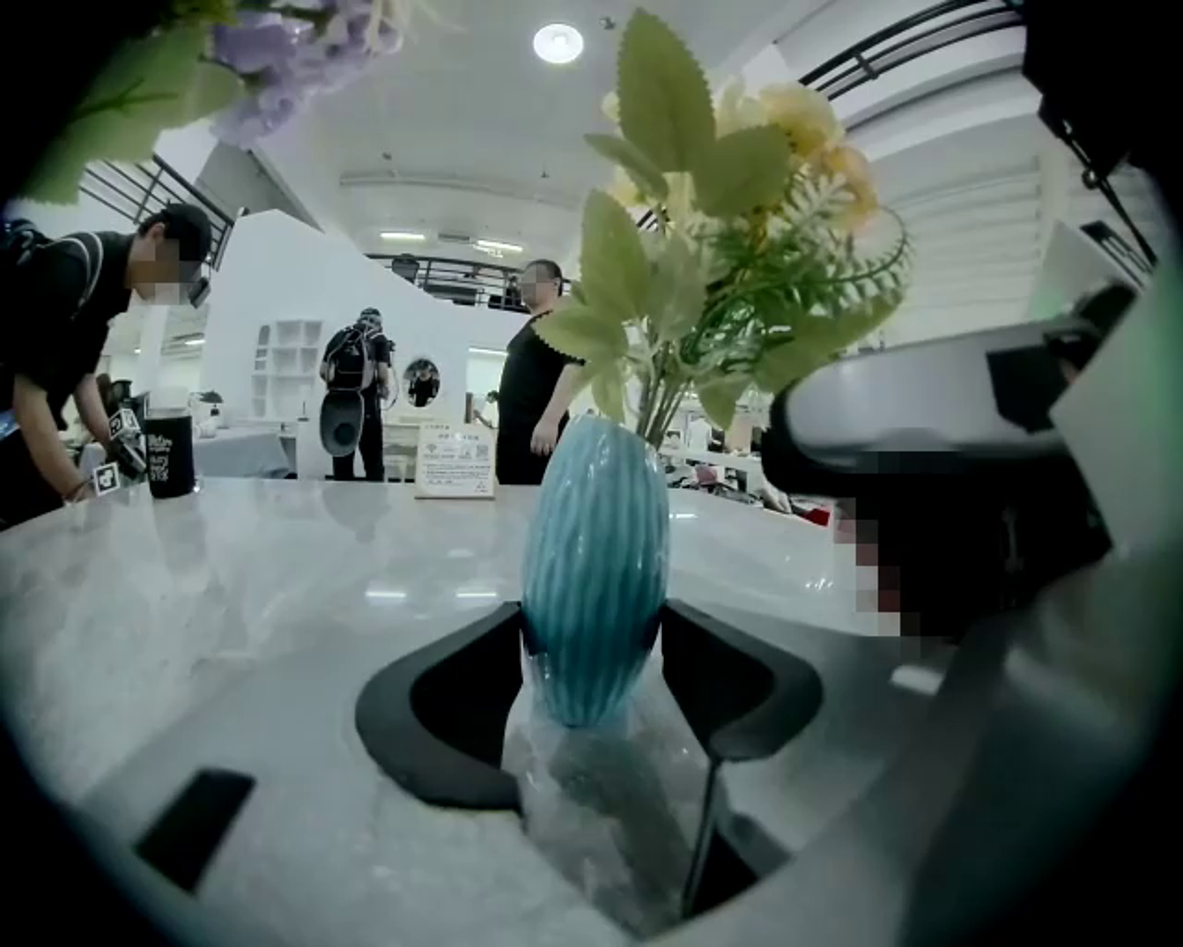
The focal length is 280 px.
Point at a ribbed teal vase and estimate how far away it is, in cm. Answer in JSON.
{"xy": [597, 544], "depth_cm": 6.4}
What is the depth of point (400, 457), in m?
2.692
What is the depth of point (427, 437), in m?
0.390
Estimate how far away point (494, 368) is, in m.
5.253
